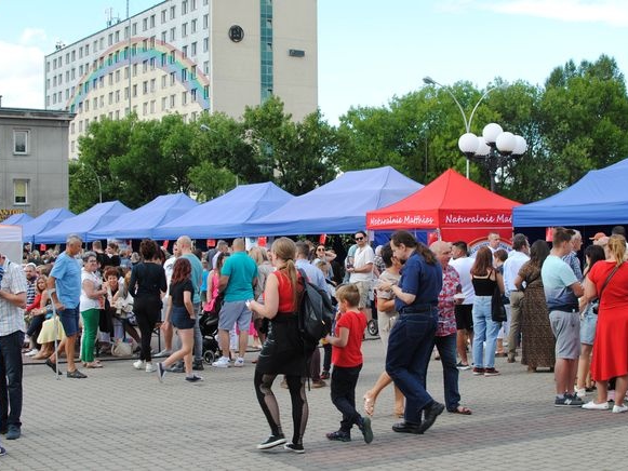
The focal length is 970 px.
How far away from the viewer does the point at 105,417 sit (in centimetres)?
1036

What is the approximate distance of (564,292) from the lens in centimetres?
1050

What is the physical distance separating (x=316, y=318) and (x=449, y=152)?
180 ft

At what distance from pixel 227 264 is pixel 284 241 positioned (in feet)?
21.3

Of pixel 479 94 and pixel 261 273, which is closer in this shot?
pixel 261 273

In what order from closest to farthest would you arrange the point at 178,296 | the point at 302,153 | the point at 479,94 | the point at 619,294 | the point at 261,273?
the point at 619,294 → the point at 178,296 → the point at 261,273 → the point at 302,153 → the point at 479,94

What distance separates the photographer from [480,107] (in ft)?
194

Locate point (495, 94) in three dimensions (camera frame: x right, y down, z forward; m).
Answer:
(11.15, -8.66, 59.74)

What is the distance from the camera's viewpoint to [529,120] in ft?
193

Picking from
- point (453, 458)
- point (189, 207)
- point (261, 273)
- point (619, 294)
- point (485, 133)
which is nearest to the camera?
point (453, 458)

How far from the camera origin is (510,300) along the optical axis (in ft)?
50.9

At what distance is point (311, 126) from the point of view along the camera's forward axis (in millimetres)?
49781

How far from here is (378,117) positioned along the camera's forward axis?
222 feet

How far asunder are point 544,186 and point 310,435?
49.7 m

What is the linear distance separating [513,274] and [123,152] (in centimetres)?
6587

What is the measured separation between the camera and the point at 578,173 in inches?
2203

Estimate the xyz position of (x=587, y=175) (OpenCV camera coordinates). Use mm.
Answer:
(5336, -1170, 18996)

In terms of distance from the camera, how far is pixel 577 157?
55107 mm

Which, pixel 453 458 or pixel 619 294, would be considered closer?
pixel 453 458

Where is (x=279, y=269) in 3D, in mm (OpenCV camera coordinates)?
(-294, 290, 8264)

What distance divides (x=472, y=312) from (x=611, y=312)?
3.98m

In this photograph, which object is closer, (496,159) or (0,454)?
(0,454)

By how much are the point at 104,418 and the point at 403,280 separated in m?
3.62
